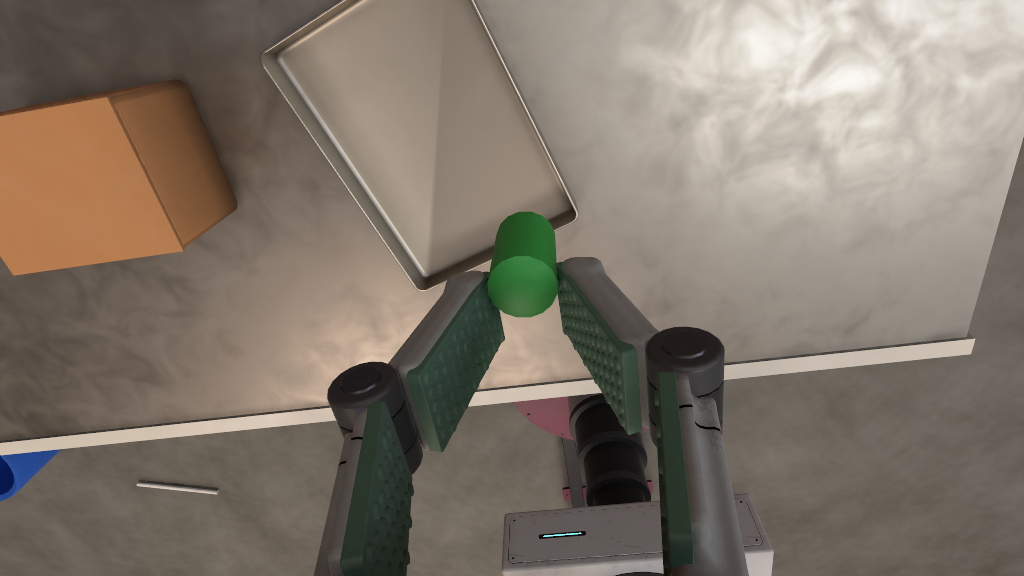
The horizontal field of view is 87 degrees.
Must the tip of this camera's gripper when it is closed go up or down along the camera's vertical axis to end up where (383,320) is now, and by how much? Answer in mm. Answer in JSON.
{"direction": "down", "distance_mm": 32}

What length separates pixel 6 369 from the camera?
28.53 inches

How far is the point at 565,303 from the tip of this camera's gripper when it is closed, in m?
0.012

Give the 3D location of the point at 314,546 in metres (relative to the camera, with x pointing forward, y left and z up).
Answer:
(2.147, 0.786, -1.028)

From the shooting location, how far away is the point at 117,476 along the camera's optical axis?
1.989m

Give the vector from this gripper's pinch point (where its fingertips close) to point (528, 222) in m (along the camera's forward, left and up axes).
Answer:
(0.011, 0.000, 0.029)

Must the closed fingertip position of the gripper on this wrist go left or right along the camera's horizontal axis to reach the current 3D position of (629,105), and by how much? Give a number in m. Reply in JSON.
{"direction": "right", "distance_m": 0.112}

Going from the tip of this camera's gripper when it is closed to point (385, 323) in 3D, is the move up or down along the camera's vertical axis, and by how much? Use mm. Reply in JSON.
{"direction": "down", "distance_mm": 36}

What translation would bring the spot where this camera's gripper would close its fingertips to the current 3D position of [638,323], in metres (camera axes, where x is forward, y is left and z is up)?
(-0.034, -0.024, 0.000)

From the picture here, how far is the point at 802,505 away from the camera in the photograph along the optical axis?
194.3cm

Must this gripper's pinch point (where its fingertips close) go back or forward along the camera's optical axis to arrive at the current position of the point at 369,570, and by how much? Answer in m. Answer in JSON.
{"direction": "back", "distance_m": 0.074}

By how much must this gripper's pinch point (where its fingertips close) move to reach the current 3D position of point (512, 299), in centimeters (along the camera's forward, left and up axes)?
(-0.6, 0.5, 0.5)

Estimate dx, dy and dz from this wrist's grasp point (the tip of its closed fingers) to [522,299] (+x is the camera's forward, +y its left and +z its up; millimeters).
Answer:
(-6, 2, 5)

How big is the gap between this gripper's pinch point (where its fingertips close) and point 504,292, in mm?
12

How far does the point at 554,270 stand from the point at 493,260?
0.060 ft

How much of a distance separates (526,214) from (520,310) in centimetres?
3.7

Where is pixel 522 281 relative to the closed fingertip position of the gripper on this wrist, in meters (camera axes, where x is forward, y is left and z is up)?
(-0.009, 0.002, 0.010)

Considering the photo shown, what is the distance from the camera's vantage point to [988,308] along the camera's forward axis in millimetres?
1533

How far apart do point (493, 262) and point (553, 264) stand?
0.017 metres

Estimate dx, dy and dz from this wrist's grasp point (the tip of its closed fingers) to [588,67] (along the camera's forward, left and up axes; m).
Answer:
(0.361, -0.069, 0.220)
